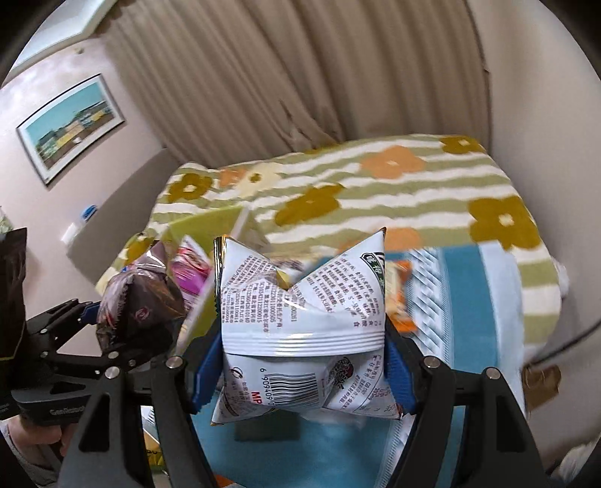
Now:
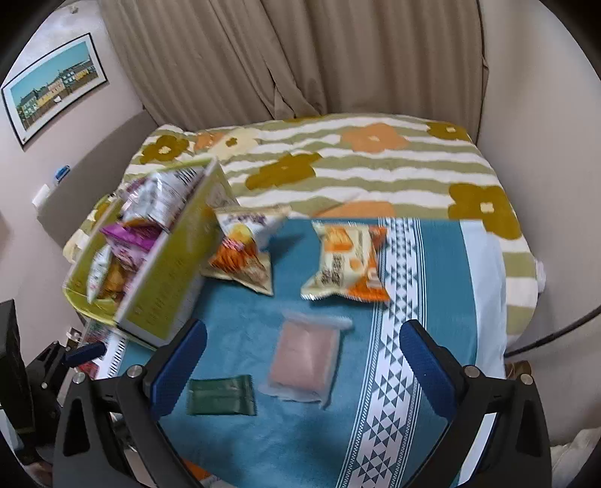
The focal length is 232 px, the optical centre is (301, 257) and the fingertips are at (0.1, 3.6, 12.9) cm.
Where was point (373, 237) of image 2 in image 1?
[401, 273]
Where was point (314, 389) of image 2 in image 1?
[353, 414]
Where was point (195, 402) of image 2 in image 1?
[242, 430]
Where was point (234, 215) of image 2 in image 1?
[271, 261]
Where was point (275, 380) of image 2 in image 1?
[318, 409]
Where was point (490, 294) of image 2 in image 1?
[510, 312]
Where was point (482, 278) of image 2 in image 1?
[502, 299]
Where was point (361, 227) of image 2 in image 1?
[390, 263]
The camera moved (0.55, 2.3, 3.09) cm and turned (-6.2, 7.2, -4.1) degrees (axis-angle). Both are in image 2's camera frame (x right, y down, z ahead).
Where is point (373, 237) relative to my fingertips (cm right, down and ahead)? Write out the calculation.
Same point in image 1: (401, 273)
Lens distortion: too large to triangulate
Depth ≈ 28.7 cm
Right of the camera ≈ 9.2 cm
Down from the camera ≈ -2.5 cm
Offset = (right, down, depth) − fingertips = (9.2, -2.5, 28.7) − (0.1, 3.6, 12.9) = (9.1, -6.1, 15.8) cm
Between the fingers? no
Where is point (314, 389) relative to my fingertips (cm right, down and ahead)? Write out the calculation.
Same point in image 1: (353, 414)
Lens distortion: too large to triangulate
Depth ≈ 20.7 cm
Right of the camera ≈ 1.3 cm
Down from the camera ≈ 13.4 cm
Offset = (right, down, depth) − fingertips = (1.3, 13.4, 20.7) − (0.1, 3.6, 12.9) = (1.2, 9.8, 7.8) cm
Between the fingers? no
